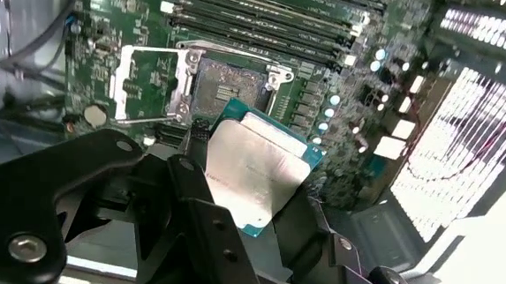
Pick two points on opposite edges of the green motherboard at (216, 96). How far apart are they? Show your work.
Real span ≈ 29.4 cm
Edge pixels: (67, 96), (396, 96)
Span in pixels = 396 − 67 = 329 px
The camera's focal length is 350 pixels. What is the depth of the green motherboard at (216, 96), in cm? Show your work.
Distance from the camera = focal length × real span / span in pixels = 350 × 29.4 / 329 = 31.3 cm
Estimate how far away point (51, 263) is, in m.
0.062
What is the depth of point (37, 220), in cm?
6.8
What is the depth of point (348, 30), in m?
0.263
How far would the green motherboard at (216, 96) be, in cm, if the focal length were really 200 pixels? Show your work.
Distance from the camera = focal length × real span / span in pixels = 200 × 29.4 / 329 = 17.9 cm
